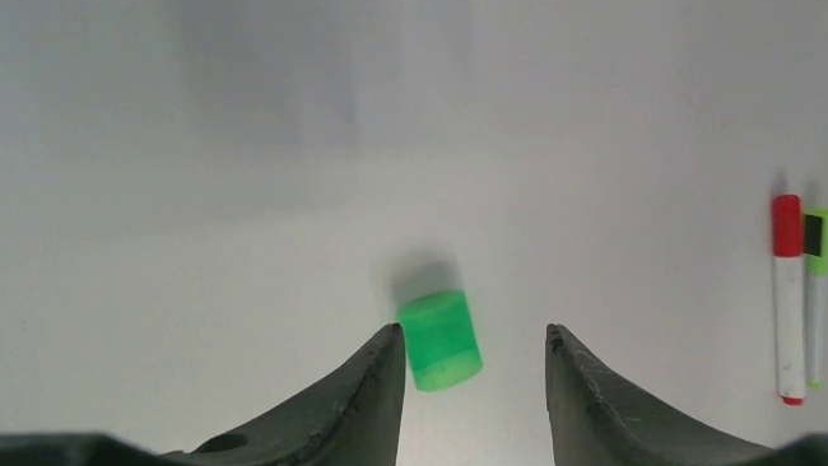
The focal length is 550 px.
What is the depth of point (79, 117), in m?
0.146
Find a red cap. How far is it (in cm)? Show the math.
Location: (786, 218)
Opposite edges: (786, 195), (788, 256)
Span in the image = √((788 − 786)² + (256 − 195)²) = 61 px
Physical span ≈ 3.1 cm
Depth = focal length × physical span ÷ span in the image = 550 × 3.1 ÷ 61 = 28.0 cm
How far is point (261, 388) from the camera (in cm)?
18.4
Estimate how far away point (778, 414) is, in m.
0.318
